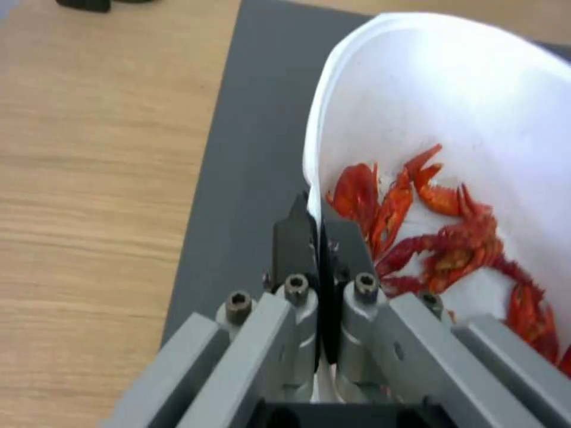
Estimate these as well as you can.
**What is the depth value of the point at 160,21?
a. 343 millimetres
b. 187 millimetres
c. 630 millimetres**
a. 343 millimetres

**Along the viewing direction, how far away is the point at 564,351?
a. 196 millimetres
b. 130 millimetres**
a. 196 millimetres

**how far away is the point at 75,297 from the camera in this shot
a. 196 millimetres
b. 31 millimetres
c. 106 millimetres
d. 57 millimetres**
a. 196 millimetres

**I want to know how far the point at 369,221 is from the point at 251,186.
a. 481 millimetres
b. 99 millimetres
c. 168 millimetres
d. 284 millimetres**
b. 99 millimetres

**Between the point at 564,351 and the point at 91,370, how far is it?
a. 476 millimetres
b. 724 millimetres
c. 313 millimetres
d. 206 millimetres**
c. 313 millimetres

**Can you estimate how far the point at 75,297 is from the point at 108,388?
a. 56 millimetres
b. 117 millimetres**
a. 56 millimetres

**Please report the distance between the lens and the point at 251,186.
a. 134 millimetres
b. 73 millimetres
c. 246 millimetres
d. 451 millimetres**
c. 246 millimetres

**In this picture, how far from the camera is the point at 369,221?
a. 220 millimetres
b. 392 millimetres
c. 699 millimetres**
a. 220 millimetres

